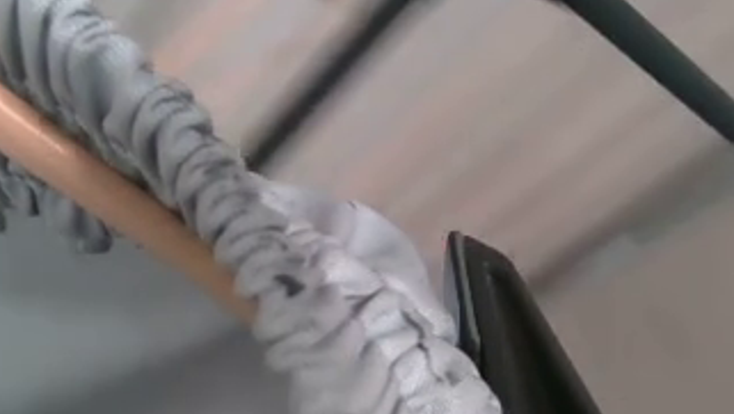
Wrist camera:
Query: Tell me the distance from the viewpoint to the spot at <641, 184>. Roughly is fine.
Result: Its depth is about 151 centimeters.
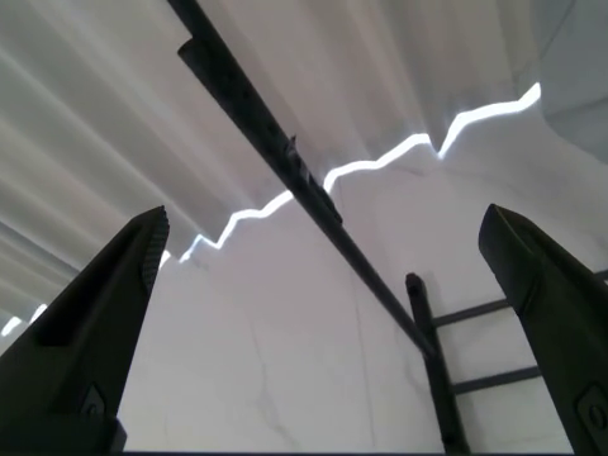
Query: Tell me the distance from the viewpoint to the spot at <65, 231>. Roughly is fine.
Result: Its depth is about 134 centimeters.
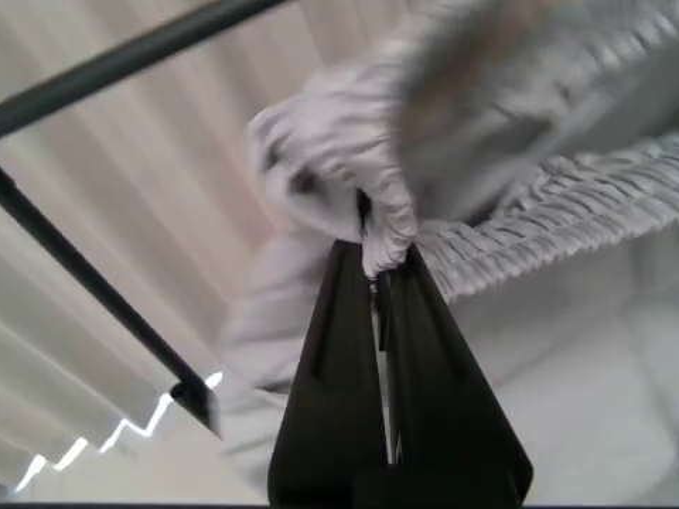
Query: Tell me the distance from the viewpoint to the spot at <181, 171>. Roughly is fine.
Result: Its depth is about 105 centimeters.
